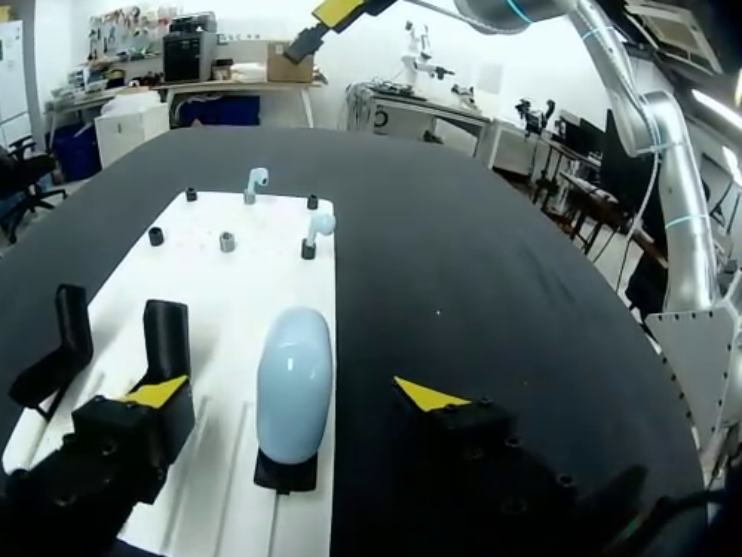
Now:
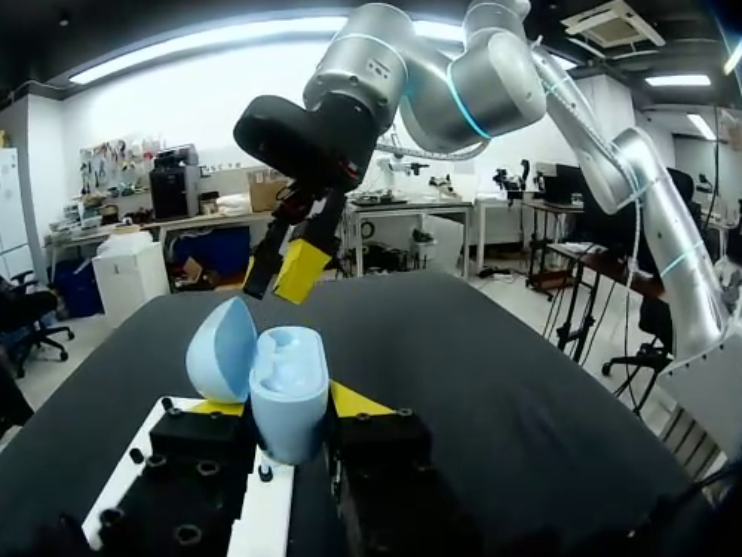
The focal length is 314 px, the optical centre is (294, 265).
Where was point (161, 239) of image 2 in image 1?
[168, 101]
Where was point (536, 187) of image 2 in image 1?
[556, 130]
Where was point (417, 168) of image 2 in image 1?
[442, 73]
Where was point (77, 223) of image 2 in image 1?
[81, 88]
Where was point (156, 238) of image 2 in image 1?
[163, 99]
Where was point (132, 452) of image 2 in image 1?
[152, 232]
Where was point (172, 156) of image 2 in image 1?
[189, 22]
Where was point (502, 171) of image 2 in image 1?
[526, 102]
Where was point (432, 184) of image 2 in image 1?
[454, 92]
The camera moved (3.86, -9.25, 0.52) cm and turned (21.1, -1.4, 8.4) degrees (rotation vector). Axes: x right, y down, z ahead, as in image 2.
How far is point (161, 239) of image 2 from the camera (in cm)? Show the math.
In image 1: (168, 101)
Lens distortion: too large to triangulate
Depth ~ 264.5 cm
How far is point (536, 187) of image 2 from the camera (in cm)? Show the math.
In image 1: (556, 130)
Lens distortion: too large to triangulate
Depth ~ 252.3 cm
